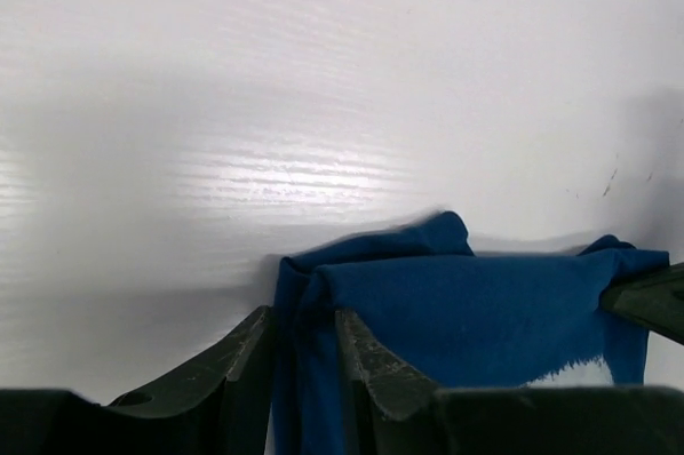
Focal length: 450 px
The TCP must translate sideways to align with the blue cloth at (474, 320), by 72 mm right.
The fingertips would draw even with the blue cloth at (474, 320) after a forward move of 21 mm.
